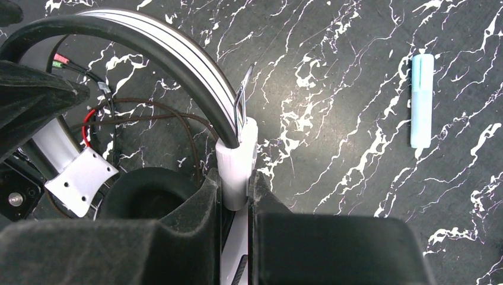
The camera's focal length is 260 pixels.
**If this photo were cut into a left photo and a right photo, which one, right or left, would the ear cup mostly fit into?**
Left.

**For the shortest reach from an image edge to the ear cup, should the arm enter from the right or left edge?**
Left.

